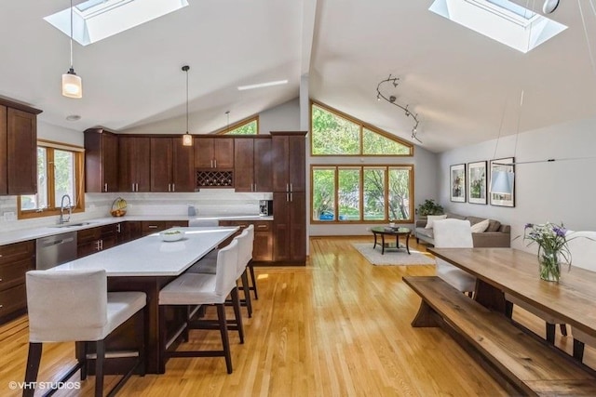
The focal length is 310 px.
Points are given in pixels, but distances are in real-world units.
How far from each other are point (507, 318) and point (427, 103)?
432 centimetres

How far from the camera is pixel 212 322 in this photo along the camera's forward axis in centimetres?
265

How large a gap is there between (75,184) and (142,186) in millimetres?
952

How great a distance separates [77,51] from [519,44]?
15.1 feet

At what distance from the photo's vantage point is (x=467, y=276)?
3.01 metres

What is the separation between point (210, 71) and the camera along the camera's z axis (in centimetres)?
443

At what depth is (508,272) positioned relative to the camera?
2.31 meters

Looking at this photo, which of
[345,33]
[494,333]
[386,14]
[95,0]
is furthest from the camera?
[345,33]

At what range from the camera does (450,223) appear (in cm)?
355

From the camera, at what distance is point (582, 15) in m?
2.63

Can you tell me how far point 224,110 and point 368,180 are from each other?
423 cm

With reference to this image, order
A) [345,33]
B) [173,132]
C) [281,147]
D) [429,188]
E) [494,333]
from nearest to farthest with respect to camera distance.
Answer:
1. [494,333]
2. [345,33]
3. [281,147]
4. [173,132]
5. [429,188]

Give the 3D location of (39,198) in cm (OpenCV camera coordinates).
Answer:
(-343, 0, 411)

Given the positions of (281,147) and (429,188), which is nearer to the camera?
(281,147)

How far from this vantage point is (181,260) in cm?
222

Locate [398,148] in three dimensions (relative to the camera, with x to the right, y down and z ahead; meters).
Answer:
(2.75, -1.38, 8.51)

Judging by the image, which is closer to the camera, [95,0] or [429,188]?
[95,0]

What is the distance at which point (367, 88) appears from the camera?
601 centimetres

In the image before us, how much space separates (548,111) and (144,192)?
6560mm

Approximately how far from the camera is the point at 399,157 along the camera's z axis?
845 cm

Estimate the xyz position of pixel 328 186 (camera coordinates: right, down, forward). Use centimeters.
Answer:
(83, -33, 845)

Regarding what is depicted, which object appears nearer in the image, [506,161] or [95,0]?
[95,0]

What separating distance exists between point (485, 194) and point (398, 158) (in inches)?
101
